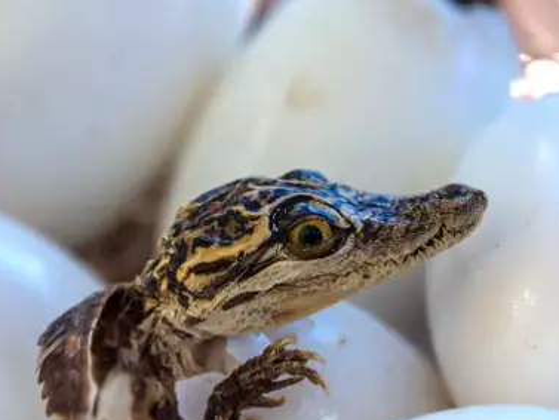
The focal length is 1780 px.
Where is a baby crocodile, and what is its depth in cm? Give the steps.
Pixel: (235, 294)
Endpoints: (57, 419), (470, 187)
Size in pixels = sqrt((470 - 57)^2 + (419 - 187)^2) = 474 px
Real size: about 6.2 cm
Distance from the camera = focal length * real size / size in pixels = 1780 * 6.2 / 474 = 23.3 cm
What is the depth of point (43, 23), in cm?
29.9
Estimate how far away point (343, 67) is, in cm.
29.0
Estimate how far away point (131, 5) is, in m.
0.300
